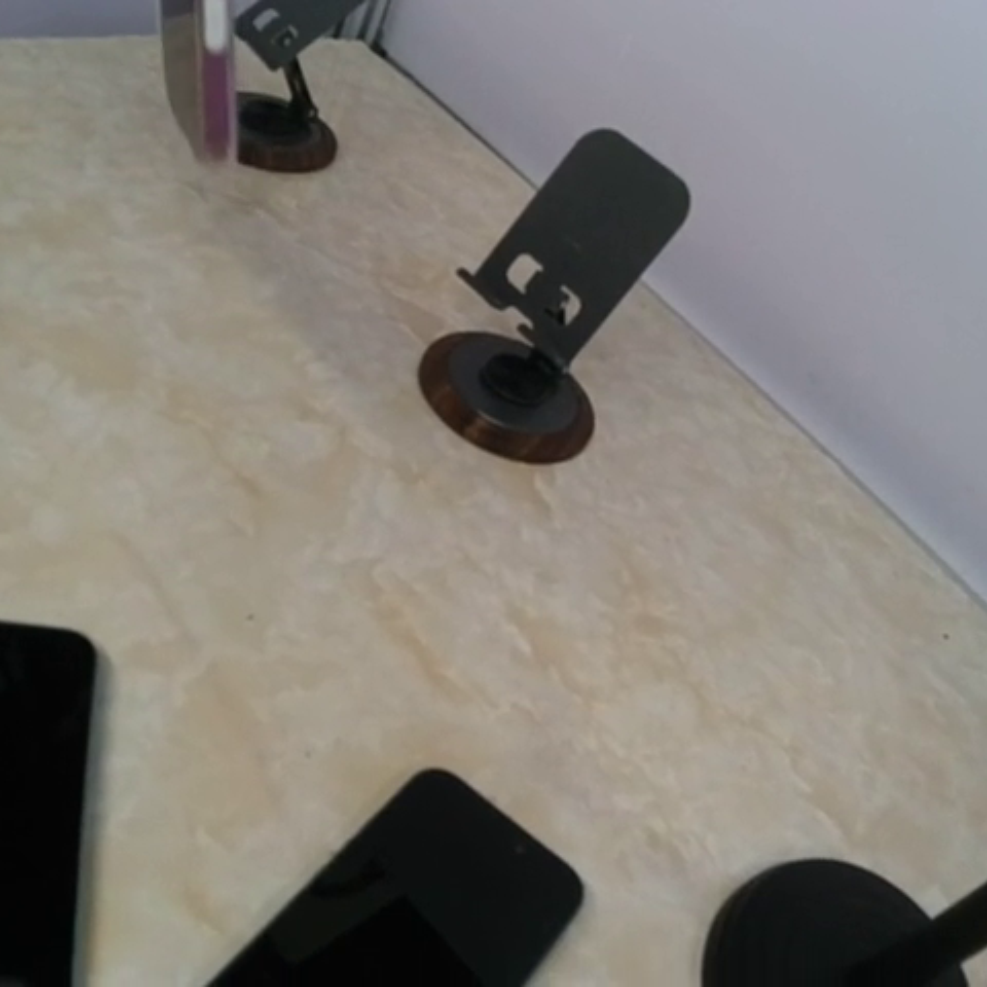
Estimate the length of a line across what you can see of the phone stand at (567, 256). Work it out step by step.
Physical span ~ 15.9 cm
Opposite edges: (484, 449), (620, 134)
Span in pixels = sqrt((620 - 484)**2 + (449 - 134)**2) = 343 px
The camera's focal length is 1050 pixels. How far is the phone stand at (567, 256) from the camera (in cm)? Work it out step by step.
Distance = focal length * physical span / span in pixels = 1050 * 15.9 / 343 = 48.7 cm
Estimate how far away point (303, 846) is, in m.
0.320
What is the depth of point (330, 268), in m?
0.553
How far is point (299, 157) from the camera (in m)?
0.616
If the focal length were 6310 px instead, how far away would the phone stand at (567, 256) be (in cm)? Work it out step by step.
Distance = focal length * physical span / span in pixels = 6310 * 15.9 / 343 = 292.5 cm
